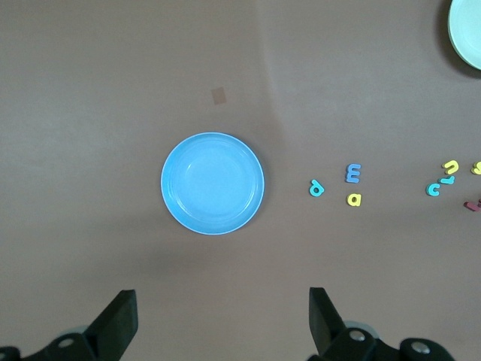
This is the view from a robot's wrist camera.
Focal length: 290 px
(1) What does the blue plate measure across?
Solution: 19.7 cm
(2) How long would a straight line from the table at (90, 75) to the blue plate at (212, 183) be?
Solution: 31.4 cm
